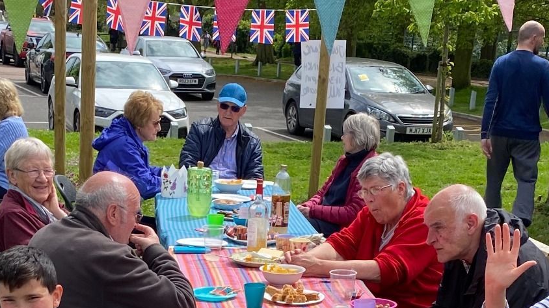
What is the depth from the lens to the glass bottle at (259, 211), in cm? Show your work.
Edges: (259, 180), (257, 251)
Real size parallel to the image plane ≈ 37.9 cm
Apparent size = sqrt((259 - 257)^2 + (251 - 180)^2) = 71 px
Focal length ≈ 850 px
Depth = focal length * real size / apparent size = 850 * 37.9 / 71 = 453.7 cm
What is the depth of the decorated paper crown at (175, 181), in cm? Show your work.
Edges: (172, 165), (172, 197)
Real size parallel to the image plane ≈ 23.0 cm
Apparent size = 197 - 165 = 32 px
Depth = focal length * real size / apparent size = 850 * 23.0 / 32 = 610.9 cm
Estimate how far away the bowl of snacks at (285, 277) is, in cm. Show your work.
Edges: (260, 271), (304, 271)
Real size parallel to the image plane ≈ 20.3 cm
Apparent size = 304 - 260 = 44 px
Depth = focal length * real size / apparent size = 850 * 20.3 / 44 = 392.2 cm
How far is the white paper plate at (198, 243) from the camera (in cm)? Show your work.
Edges: (176, 242), (226, 243)
Real size parallel to the image plane ≈ 27.3 cm
Apparent size = sqrt((226 - 176)^2 + (243 - 242)^2) = 50 px
Depth = focal length * real size / apparent size = 850 * 27.3 / 50 = 464.1 cm
